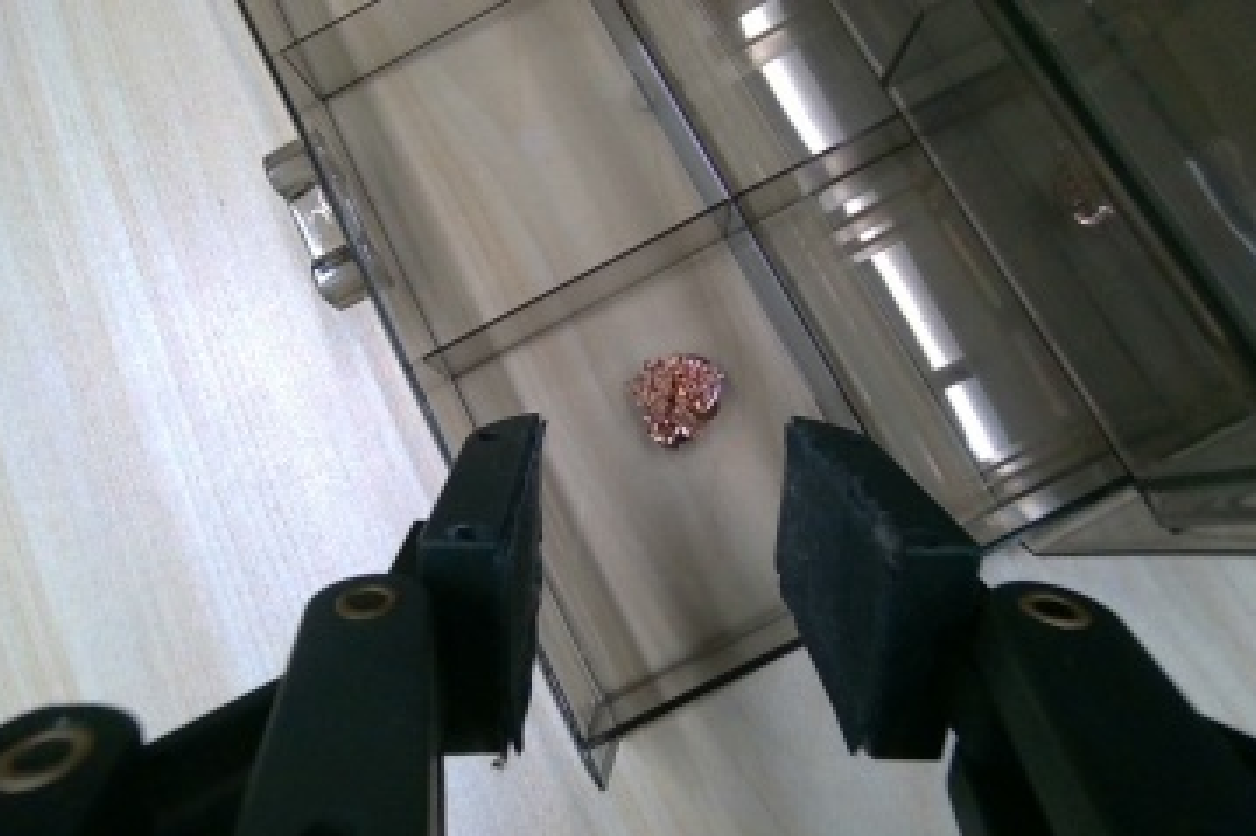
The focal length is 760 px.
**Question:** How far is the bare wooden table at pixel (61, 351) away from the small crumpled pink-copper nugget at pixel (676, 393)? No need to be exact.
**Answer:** 13 cm

